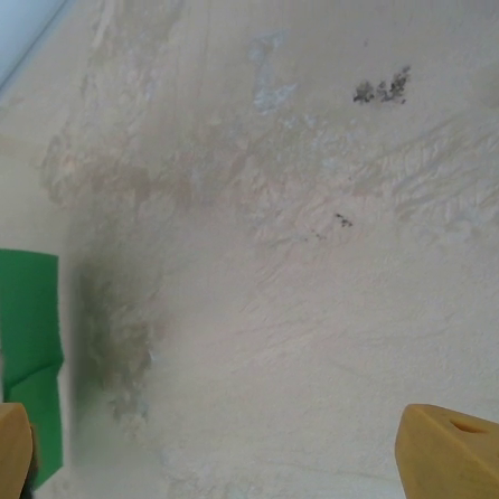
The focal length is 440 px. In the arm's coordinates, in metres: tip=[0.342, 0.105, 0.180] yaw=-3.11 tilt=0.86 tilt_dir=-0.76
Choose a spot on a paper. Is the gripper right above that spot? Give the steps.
Paper: pixel (29, 336)
Going straight down, the gripper lands at: (425, 359)
Gap right in the picture ≈ -0.263 m
Gap up in the picture ≈ 0.005 m
Picture right, in the arm's axes = (cos(yaw), sin(yaw)) = (cos(-3.11), sin(-3.11)) = (-1.000, -0.032)
Picture up, in the arm's axes = (-sin(yaw), cos(yaw)) = (0.032, -1.000)
Move = gap right · picture right + gap up · picture up = -0.263 · (-1.000, -0.032) + 0.005 · (0.032, -1.000) = (0.263, 0.003) m
Target = tip + move = (0.342, 0.105) + (0.263, 0.003) = (0.605, 0.108) m
Distance to move = √(0.263² + 0.003²) = 0.263 m
Lined up (within 0.02 m)? 0.263 ≥ 0.02, so no
